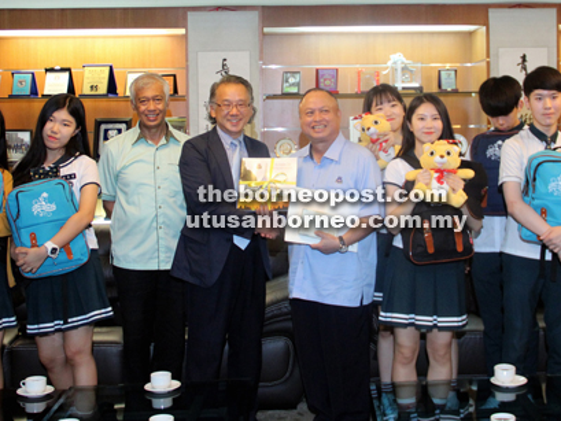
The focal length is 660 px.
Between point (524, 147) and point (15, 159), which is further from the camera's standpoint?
point (15, 159)

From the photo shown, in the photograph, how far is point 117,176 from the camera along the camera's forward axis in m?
2.84

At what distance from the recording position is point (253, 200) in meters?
2.46

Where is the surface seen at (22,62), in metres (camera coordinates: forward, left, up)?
(5.44, 2.06, 1.19)

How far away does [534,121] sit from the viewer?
2.56 m

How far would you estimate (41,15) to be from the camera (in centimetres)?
515

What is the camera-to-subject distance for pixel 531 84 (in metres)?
2.50

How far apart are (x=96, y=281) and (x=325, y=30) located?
10.6 ft

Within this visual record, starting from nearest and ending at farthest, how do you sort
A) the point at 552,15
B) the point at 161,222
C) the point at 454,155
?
the point at 454,155, the point at 161,222, the point at 552,15

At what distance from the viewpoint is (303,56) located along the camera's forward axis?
17.5 feet

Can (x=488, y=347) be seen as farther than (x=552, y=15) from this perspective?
No

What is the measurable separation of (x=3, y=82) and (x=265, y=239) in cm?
360

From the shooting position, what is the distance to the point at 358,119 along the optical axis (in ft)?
9.40

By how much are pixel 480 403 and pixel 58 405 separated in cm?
127

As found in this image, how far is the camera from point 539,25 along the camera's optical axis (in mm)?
4825

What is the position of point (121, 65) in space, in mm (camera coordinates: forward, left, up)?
(5419, 1279, 1174)

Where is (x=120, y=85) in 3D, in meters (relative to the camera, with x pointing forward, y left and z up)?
(5.34, 1.27, 0.99)

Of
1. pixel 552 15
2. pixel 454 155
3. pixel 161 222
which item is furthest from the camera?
pixel 552 15

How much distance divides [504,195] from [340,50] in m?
3.08

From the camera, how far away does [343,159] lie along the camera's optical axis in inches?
97.8

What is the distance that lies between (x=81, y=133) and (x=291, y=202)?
954mm

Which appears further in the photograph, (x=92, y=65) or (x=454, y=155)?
(x=92, y=65)

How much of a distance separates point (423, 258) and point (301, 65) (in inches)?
126
